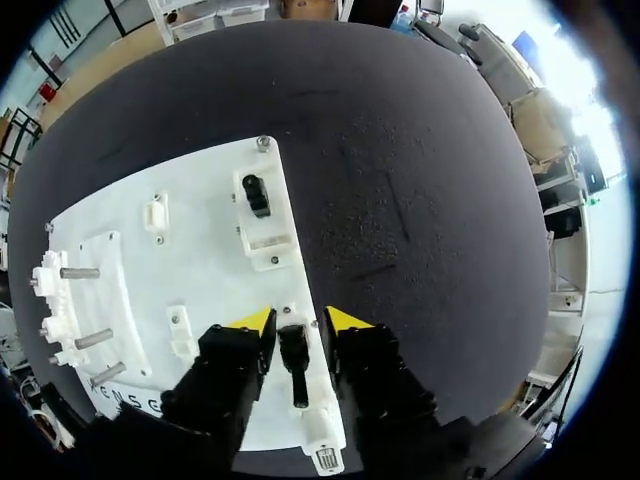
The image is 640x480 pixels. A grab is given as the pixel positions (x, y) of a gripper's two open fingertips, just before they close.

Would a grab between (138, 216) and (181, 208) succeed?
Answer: Yes

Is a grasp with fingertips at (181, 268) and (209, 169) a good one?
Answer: No

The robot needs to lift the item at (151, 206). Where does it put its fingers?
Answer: [[140, 224], [177, 218]]

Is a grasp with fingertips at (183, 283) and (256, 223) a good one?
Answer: No

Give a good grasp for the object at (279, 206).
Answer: [[214, 217], [309, 197]]

